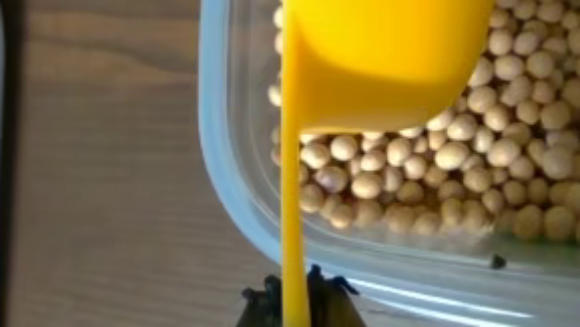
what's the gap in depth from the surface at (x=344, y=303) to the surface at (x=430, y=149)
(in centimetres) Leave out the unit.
6.3

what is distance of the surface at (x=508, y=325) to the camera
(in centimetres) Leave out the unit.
12.5

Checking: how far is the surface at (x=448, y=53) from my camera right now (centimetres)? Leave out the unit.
10.0

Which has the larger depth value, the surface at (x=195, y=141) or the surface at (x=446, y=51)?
surface at (x=195, y=141)

